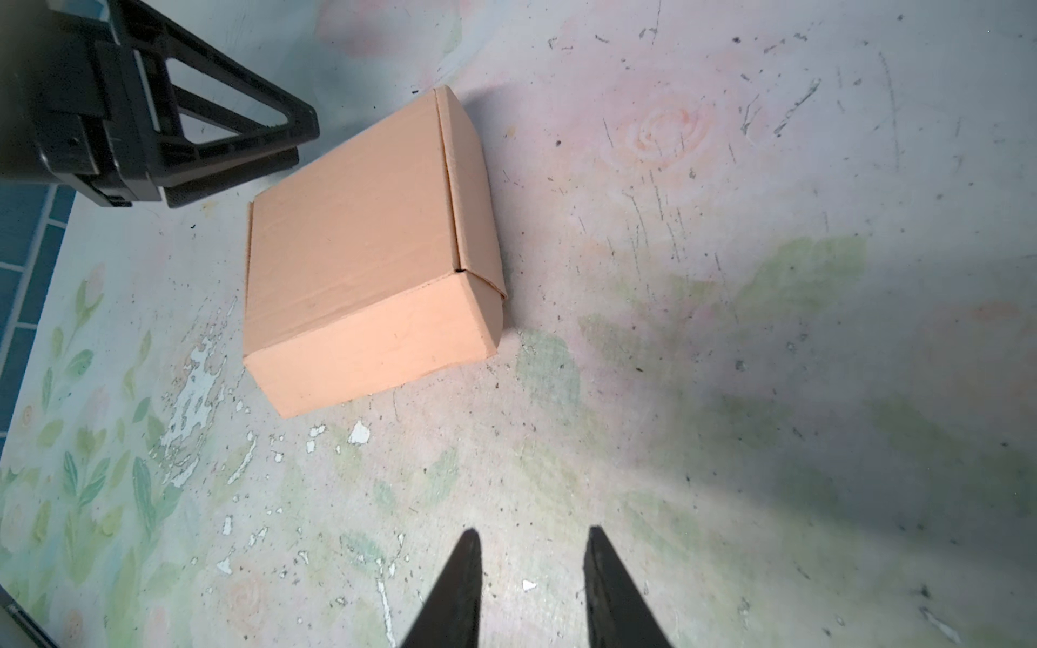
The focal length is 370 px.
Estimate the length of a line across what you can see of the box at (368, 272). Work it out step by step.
True span ≈ 13.5 cm
Opposite edges: (331, 151), (402, 383)
Span in the image = √((402 − 331)² + (383 − 151)²) = 243 px
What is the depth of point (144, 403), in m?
0.319
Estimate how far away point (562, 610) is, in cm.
16.9
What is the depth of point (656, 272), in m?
0.177
